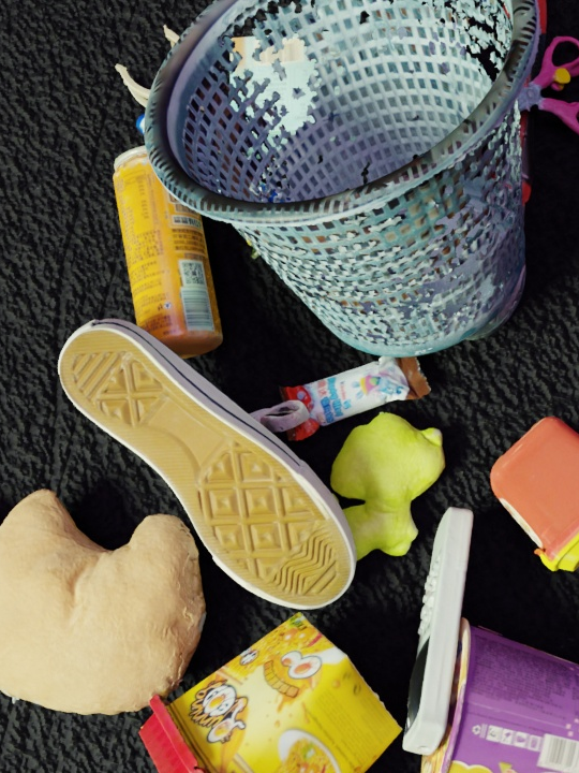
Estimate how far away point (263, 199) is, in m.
0.73
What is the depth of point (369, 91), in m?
0.69
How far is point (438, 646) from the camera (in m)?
0.61
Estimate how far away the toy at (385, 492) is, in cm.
67.5
